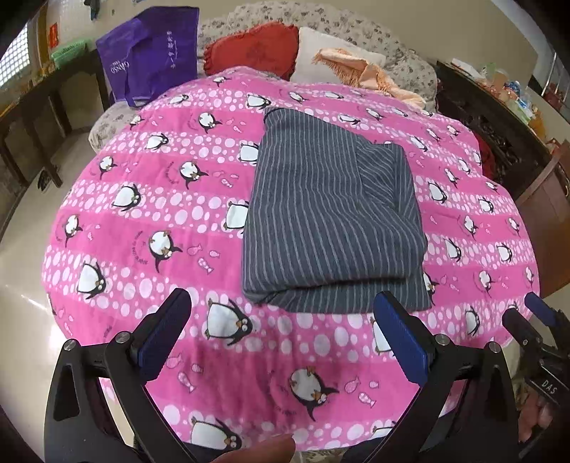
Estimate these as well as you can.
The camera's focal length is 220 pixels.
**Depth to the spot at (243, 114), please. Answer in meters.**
From where the picture was taken, the spot at (243, 114) is about 0.392 meters away.

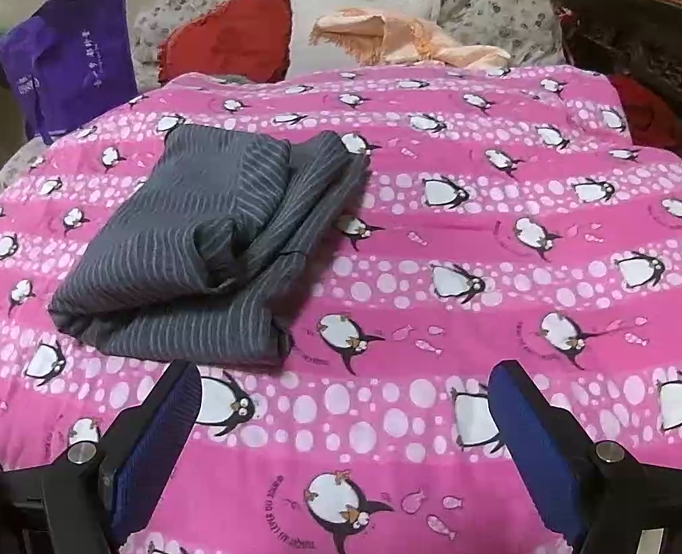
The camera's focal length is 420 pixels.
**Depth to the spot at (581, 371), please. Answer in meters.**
From where the picture was taken, the spot at (581, 371) is about 0.289 meters away.

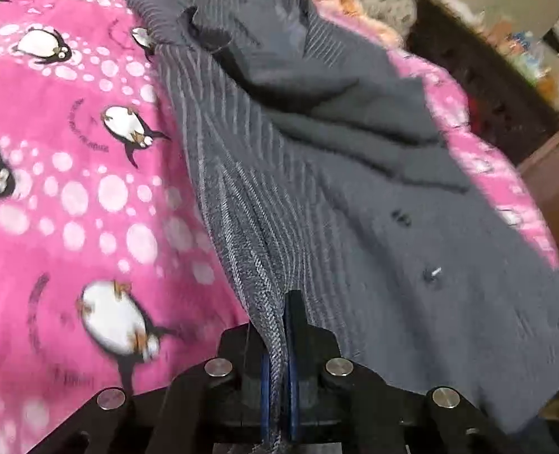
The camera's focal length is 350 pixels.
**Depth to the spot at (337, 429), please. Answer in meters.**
From where the picture was taken, the spot at (337, 429) is about 0.069 meters away.

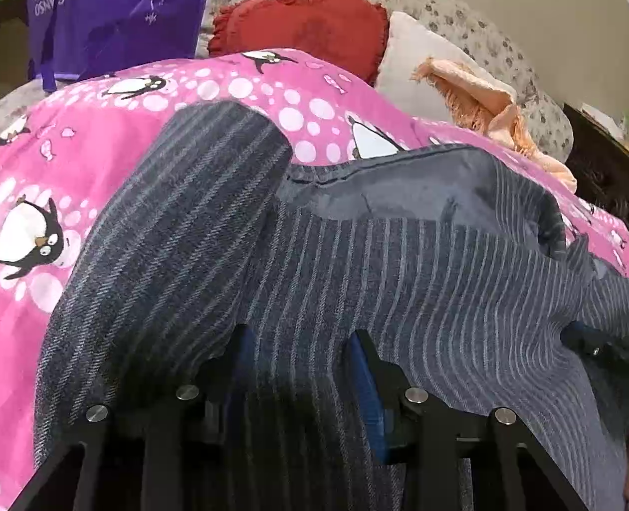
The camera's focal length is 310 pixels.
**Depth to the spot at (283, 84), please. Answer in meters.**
From where the picture was taken, the spot at (283, 84) is about 0.202 meters away.

